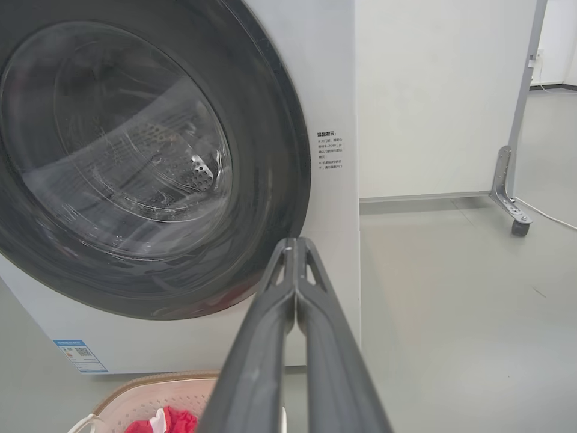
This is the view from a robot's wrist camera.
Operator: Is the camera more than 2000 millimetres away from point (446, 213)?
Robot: no
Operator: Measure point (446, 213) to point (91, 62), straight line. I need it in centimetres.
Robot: I get 113.2 centimetres.
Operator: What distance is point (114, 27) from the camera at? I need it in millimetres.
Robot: Its depth is about 333 millimetres.
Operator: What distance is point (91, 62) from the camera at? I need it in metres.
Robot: It's about 0.376 metres away.
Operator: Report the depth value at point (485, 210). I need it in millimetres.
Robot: Its depth is about 1077 millimetres.
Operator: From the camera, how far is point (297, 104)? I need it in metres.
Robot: Looks like 0.338 metres.
